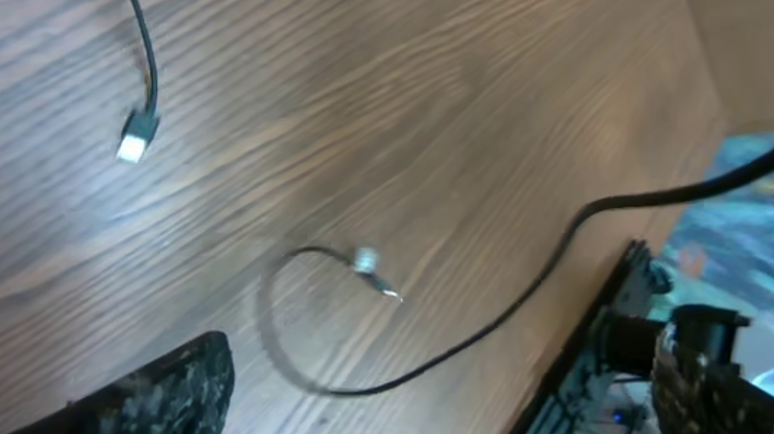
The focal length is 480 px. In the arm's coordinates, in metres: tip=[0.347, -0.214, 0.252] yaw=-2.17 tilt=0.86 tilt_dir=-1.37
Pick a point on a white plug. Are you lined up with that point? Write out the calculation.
White plug: at (131, 146)
Where the gripper would land, going straight down: (185, 281)
Error right in the image ~ -0.035 m
Error up in the image ~ 0.081 m
Image right, in the arm's axes = (cos(yaw), sin(yaw)) = (cos(-2.17), sin(-2.17)) = (-0.564, -0.826)
Image up, in the arm's axes = (-sin(yaw), cos(yaw)) = (0.826, -0.564)
Move = error right * image right + error up * image up = -0.035 * (-0.564, -0.826) + 0.081 * (0.826, -0.564) = (0.087, -0.017) m
New position = tip + move = (0.347, -0.214) + (0.087, -0.017) = (0.434, -0.231) m
Length of the move = sqrt(0.087**2 + (-0.017)**2) = 0.089 m
Lined up (within 0.02 m)? 0.089 >= 0.02, so no
